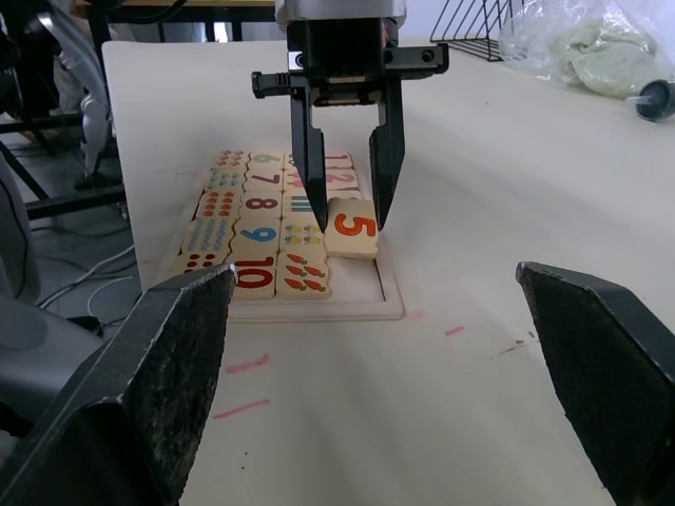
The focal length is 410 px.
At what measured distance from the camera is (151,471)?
6.1cm

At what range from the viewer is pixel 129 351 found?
0.202 ft

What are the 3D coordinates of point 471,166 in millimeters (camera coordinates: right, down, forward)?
(121, -79, 381)

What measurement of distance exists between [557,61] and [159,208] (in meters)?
0.640

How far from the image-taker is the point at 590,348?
74mm

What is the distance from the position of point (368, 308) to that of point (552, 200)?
0.210 meters

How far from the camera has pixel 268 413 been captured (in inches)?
6.55

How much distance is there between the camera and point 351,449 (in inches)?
6.16

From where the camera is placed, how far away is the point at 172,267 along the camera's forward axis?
0.769ft

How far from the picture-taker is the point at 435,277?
0.242 m

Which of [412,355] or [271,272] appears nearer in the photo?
[412,355]

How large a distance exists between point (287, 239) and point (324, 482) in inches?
5.80

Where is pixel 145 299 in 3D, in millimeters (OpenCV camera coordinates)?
(-34, 8, 73)

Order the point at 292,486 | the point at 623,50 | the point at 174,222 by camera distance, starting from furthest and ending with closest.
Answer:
the point at 623,50 → the point at 174,222 → the point at 292,486

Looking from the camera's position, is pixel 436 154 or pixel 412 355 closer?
pixel 412 355

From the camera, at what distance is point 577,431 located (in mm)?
79

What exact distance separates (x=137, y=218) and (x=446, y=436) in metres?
0.229

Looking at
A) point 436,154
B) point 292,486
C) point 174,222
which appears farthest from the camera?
point 436,154

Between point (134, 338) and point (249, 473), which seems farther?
point (249, 473)

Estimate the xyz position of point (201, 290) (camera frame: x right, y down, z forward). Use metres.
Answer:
(-0.027, 0.007, 0.080)

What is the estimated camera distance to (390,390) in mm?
178

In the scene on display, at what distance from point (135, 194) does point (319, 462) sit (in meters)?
0.237

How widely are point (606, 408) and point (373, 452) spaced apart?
0.104 m
